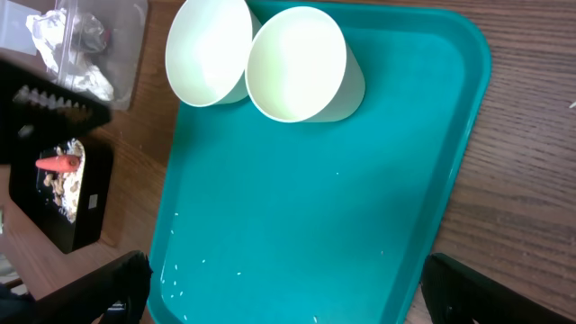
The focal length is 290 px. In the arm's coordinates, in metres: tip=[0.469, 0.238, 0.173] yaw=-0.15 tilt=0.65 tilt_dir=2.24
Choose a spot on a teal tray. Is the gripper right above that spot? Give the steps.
Teal tray: at (302, 207)
Where the gripper would land: (385, 202)
Offset right in the picture ~ -0.078 m
Offset up in the picture ~ -0.011 m
Picture right, in the arm's axes = (cos(yaw), sin(yaw)) = (cos(-0.15), sin(-0.15)) = (0.989, -0.149)
Picture up, in the arm's axes = (-sin(yaw), cos(yaw)) = (0.149, 0.989)
Move = offset right * picture right + offset up * picture up = -0.078 * (0.989, -0.149) + (-0.011) * (0.149, 0.989) = (-0.079, 0.001) m
New position = tip + move = (0.469, 0.238) + (-0.079, 0.001) = (0.390, 0.239) m
Length of the move = sqrt((-0.079)**2 + 0.001**2) = 0.079 m
Lined up (within 0.02 m)? 0.079 >= 0.02, so no
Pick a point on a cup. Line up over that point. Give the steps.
Cup: at (304, 76)
Where the gripper would land: (385, 202)
Offset right in the picture ~ -0.037 m
Offset up in the picture ~ 0.090 m
Picture right, in the arm's axes = (cos(yaw), sin(yaw)) = (cos(-0.15), sin(-0.15)) = (0.989, -0.149)
Picture up, in the arm's axes = (-sin(yaw), cos(yaw)) = (0.149, 0.989)
Move = offset right * picture right + offset up * picture up = -0.037 * (0.989, -0.149) + 0.090 * (0.149, 0.989) = (-0.023, 0.095) m
New position = tip + move = (0.469, 0.238) + (-0.023, 0.095) = (0.446, 0.333) m
Length of the move = sqrt((-0.023)**2 + 0.095**2) = 0.098 m
Lined up already (within 0.02 m)? 0.098 >= 0.02, so no
